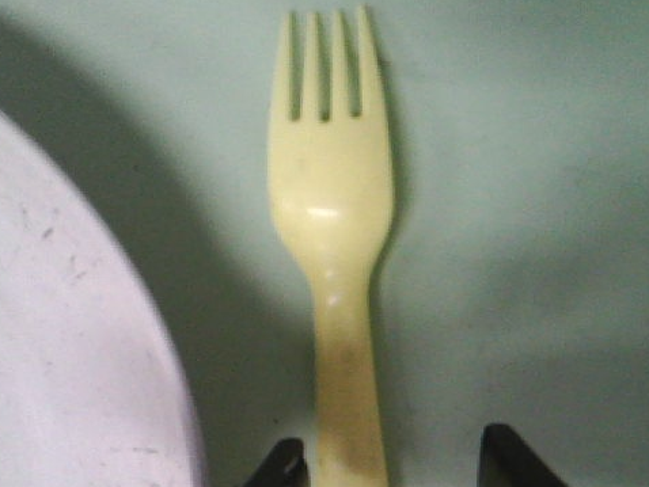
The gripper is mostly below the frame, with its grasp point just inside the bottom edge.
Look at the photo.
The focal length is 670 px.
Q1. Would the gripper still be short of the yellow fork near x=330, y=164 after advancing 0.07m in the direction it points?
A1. no

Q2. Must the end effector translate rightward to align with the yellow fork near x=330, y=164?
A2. no

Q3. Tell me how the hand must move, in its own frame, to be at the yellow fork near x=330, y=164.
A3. left by 0.015m, up by 0.049m, forward by 0.040m

